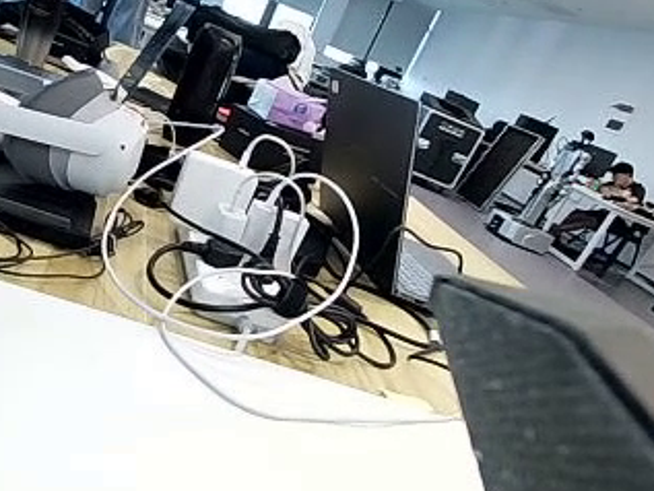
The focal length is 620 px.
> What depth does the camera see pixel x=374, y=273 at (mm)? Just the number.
835
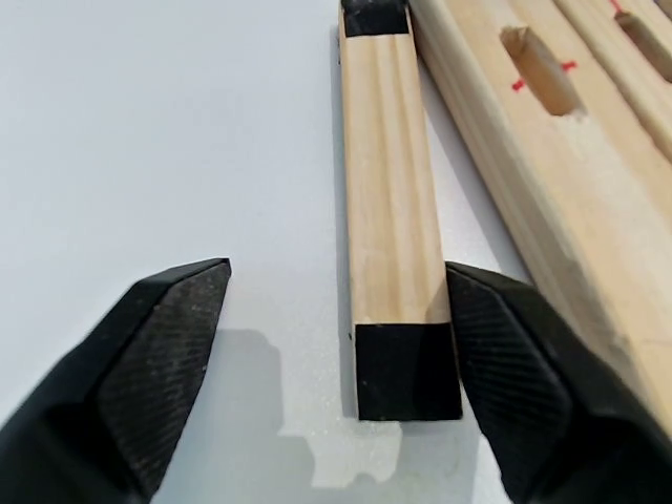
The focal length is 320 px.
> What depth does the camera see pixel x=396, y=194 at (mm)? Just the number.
98
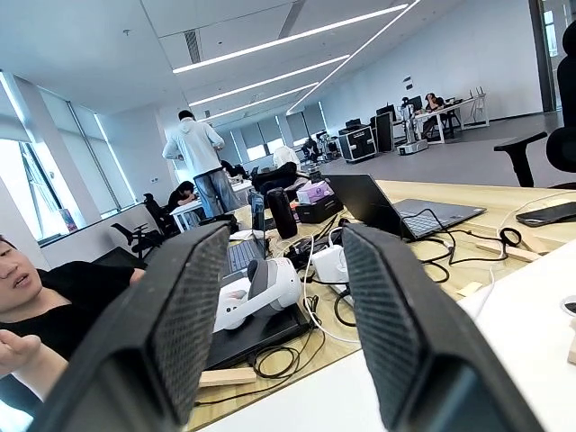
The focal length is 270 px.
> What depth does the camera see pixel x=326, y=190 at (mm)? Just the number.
1312
